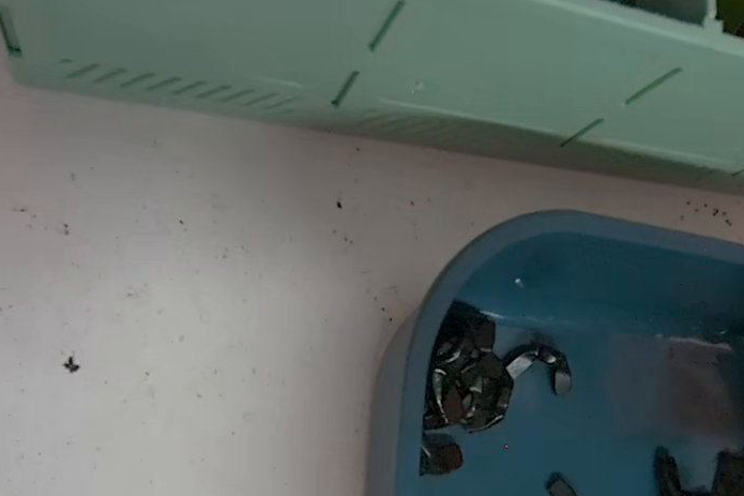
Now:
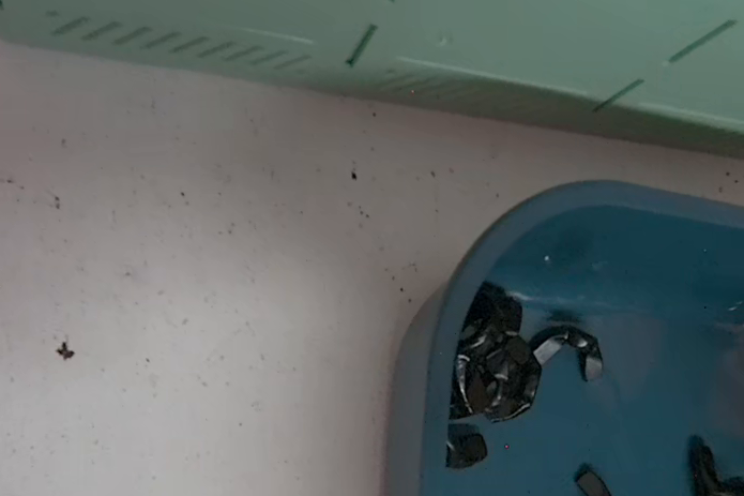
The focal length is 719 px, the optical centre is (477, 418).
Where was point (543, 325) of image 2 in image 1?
[515, 342]
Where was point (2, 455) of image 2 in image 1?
[12, 460]
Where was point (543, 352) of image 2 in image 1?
[515, 368]
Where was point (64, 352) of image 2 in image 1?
[70, 366]
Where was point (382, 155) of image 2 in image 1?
[365, 186]
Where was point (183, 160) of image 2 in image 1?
[182, 190]
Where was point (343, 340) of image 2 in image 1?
[328, 355]
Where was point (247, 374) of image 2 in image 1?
[239, 387]
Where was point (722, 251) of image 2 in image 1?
[676, 273]
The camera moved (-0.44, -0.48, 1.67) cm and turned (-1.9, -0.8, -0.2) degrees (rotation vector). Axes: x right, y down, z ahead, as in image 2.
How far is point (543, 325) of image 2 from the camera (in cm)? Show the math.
Match in image 1: (515, 342)
Lens distortion: small
With the camera's turn undone = (515, 342) rotated by (1.9, 0.8, 0.2) degrees = (526, 318)
Parallax in x = 526 - 543 = -17 px
Pixels from centre = 526 - 477 = 49 px
Depth = (focal length * move right - pixels from centre * move ahead) / parallax = (719 * (-0.44) - 49 * 1.67) / (-17) = (-316.36 - 81.83) / (-17) = -398.19 / (-17) = 23.4 cm
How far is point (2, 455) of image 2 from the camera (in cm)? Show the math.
Match in image 1: (12, 460)
Lens distortion: small
With the camera's turn undone = (12, 460) rotated by (1.9, 0.8, 0.2) degrees = (27, 434)
Parallax in x = 27 - 2 = 25 px
Pixels from centre = 27 - 477 = -450 px
Depth = (focal length * move right - pixels from centre * move ahead) / parallax = (719 * (-0.44) - (-450) * 1.67) / 25 = (-316.36 - (-751.5)) / 25 = 435.14 / 25 = 17.4 cm
